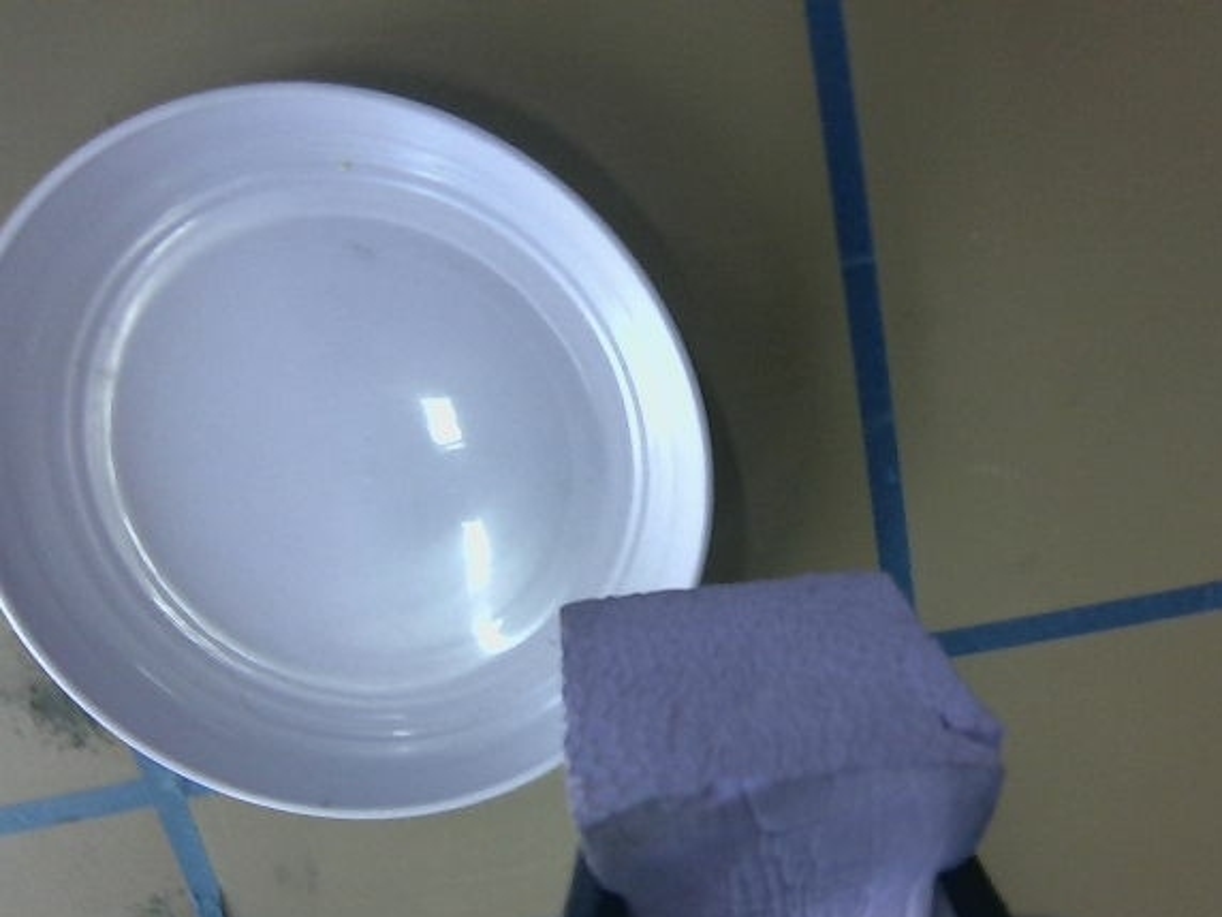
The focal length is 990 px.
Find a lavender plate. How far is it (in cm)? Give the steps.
Location: (319, 426)
Edge pixels: (356, 90), (356, 819)
Apparent size = 819 - 90 = 729 px
Real size: about 19.8 cm
Depth = focal length * real size / apparent size = 990 * 19.8 / 729 = 26.9 cm
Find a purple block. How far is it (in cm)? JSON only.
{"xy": [772, 794], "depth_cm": 12.6}
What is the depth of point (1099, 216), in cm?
27.7
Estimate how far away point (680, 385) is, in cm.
26.4
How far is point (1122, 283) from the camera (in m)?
0.283
